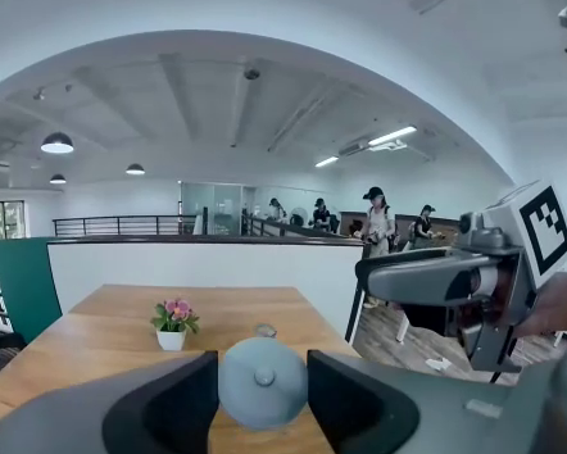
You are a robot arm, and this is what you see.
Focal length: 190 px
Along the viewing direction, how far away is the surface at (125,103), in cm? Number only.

291.5

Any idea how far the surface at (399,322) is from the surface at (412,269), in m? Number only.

2.596

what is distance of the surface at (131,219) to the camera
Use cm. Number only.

477.8

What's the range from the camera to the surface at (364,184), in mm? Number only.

5761

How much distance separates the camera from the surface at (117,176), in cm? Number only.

445.4

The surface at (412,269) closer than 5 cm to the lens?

No

